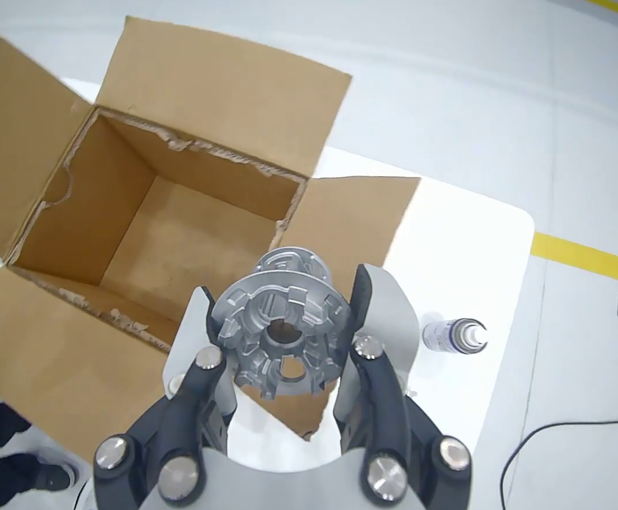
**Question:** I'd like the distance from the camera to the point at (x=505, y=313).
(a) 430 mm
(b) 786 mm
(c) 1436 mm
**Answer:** (a) 430 mm

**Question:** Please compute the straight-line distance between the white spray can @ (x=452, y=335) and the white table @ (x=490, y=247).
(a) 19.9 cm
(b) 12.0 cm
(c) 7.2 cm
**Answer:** (a) 19.9 cm

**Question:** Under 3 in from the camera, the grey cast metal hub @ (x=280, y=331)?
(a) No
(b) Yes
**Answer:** (a) No

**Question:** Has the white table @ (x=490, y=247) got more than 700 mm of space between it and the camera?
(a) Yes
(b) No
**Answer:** (b) No

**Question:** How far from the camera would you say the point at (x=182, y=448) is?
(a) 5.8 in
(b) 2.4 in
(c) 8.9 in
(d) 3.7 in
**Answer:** (b) 2.4 in

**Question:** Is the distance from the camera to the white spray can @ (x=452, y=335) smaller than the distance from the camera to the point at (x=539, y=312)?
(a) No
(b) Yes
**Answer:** (b) Yes

